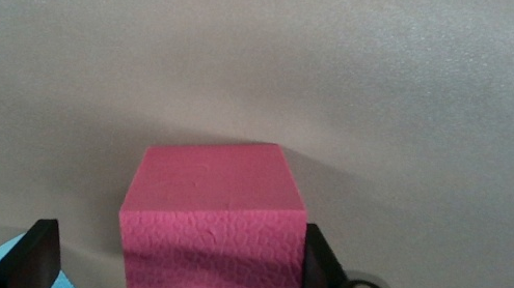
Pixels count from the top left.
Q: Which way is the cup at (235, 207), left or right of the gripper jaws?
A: not in view
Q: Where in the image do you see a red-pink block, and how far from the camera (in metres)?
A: (213, 236), 0.128 m
